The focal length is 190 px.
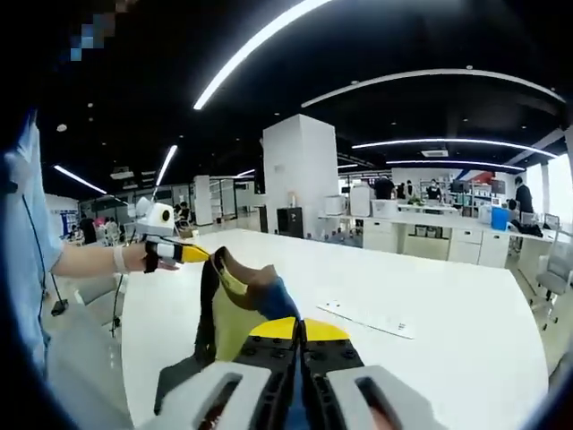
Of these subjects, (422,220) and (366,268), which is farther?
(422,220)

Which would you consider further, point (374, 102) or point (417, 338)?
point (374, 102)

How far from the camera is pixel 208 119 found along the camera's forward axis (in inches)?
108.91

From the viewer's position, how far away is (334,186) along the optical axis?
3.389 m

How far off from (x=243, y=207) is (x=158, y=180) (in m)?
3.173

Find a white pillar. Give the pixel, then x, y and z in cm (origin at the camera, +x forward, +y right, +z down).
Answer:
(300,179), at (292.0, 6.2, -79.7)

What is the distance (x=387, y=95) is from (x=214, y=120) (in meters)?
3.076

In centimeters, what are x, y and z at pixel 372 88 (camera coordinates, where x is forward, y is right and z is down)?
(211.9, 117.0, -217.5)

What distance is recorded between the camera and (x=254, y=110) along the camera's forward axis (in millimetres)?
2792

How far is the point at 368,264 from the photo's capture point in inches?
32.28

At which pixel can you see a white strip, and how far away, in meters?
(367, 320), 0.431 meters

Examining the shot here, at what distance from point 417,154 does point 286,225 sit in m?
5.169

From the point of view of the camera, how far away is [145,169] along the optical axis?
432.7 cm

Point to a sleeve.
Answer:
[47, 240]

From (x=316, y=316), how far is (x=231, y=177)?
5.605 meters

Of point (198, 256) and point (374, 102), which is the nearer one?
point (198, 256)

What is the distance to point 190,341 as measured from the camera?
13.80 inches

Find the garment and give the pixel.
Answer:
(235, 300)

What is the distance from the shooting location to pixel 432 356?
25.0 centimetres

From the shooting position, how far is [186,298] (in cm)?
55.7

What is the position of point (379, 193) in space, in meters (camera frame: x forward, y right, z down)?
(3.731, 1.769, -0.773)
